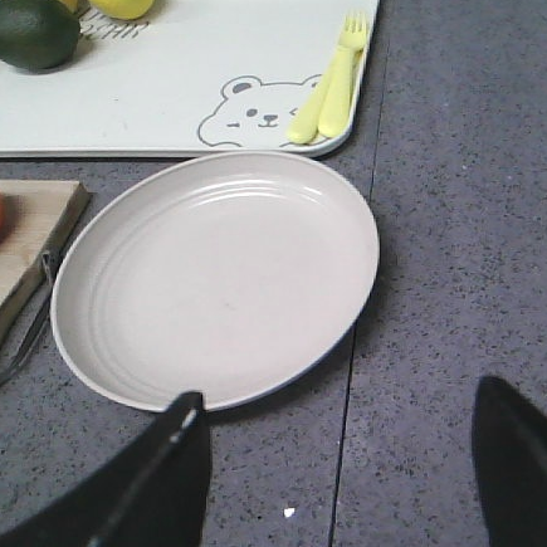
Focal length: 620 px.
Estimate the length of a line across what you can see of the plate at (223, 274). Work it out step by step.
Actual span ~ 19.4 cm
Edge pixels: (63, 358), (366, 206)
Span in the image = sqrt((366 - 63)**2 + (358 - 206)**2) = 339 px
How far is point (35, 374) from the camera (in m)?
0.371
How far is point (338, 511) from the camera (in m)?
0.293
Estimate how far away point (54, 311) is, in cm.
36.2
